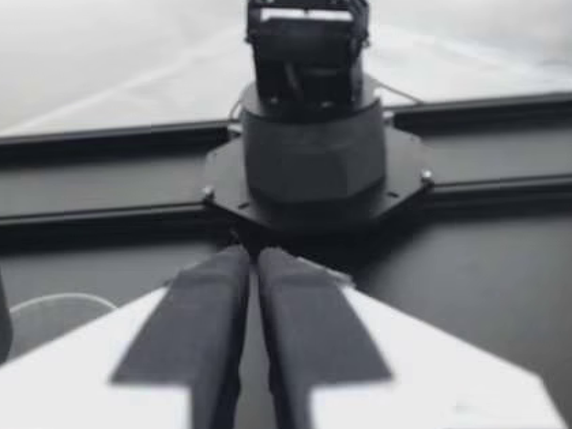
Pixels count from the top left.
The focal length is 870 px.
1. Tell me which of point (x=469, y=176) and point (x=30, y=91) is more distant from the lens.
Point (x=30, y=91)
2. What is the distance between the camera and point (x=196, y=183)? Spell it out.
Seventy-nine centimetres
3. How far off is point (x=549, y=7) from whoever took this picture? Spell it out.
Ninety centimetres
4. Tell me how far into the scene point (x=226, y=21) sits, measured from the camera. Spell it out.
Ninety-seven centimetres
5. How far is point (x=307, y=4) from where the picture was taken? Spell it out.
Sixty-four centimetres
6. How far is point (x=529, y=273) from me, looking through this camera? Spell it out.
Sixty-four centimetres
